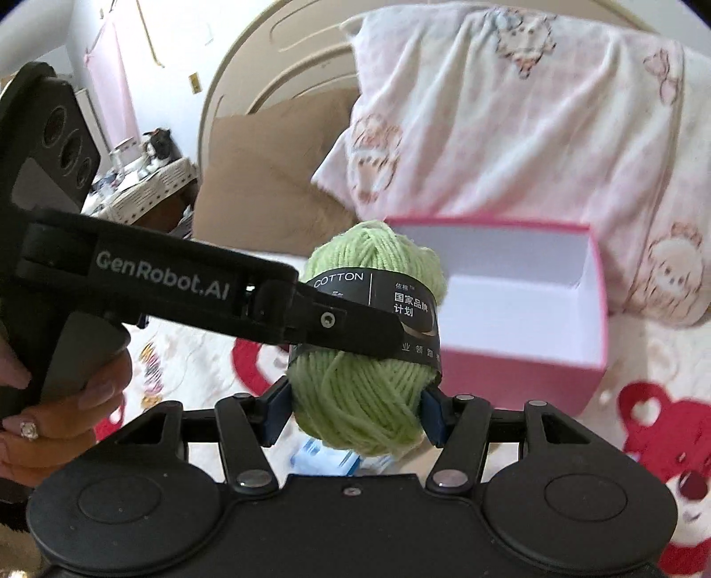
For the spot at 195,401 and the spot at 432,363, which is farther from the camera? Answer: spot at 195,401
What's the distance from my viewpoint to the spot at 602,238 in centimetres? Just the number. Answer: 32.2
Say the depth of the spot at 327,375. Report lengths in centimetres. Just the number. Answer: 11.2
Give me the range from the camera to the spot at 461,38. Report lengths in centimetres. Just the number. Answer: 29.7
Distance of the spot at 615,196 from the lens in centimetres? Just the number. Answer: 28.9
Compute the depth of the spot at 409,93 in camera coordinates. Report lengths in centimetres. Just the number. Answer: 38.1
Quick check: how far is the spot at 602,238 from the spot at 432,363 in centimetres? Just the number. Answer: 35.8
